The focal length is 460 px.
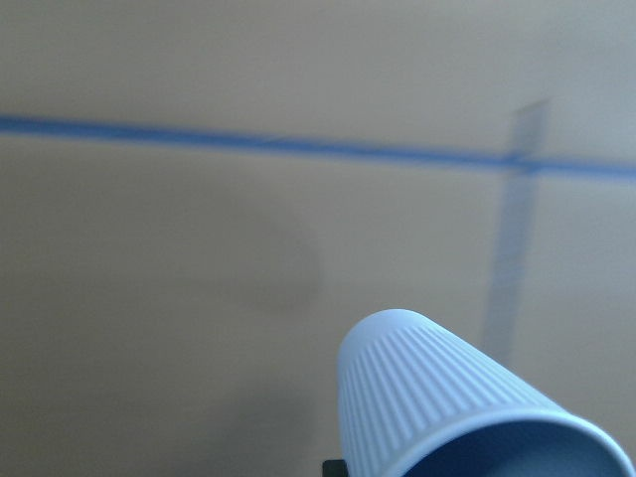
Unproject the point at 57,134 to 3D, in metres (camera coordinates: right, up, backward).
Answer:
(-0.155, 0.063, -0.274)

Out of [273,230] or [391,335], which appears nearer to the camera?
[391,335]

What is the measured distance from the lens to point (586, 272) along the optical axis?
362 millimetres

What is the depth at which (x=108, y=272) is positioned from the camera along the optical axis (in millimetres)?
286

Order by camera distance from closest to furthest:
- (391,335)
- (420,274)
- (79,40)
(391,335) < (79,40) < (420,274)

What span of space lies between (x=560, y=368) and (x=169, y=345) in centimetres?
29.5

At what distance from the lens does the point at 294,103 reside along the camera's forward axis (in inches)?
11.97

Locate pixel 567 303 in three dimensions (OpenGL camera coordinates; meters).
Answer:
(0.194, -0.049, -0.360)

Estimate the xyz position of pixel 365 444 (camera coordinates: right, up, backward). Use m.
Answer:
(0.016, -0.072, -0.163)

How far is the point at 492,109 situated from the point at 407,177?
8.2 cm

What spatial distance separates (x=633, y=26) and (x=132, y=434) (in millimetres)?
470

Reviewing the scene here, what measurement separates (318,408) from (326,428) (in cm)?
1.6

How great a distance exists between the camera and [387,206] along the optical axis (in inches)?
12.69

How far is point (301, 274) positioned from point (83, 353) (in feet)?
0.472

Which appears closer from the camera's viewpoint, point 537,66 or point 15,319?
point 15,319

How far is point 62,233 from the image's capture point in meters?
0.278

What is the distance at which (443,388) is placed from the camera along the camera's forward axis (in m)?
0.177

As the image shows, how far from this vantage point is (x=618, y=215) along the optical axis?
365mm

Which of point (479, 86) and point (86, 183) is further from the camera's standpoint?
point (479, 86)

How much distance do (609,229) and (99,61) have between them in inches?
15.12

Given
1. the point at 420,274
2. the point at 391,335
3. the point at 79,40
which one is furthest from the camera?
the point at 420,274

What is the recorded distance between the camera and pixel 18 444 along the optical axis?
11.01 inches

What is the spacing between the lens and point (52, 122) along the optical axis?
27.4cm
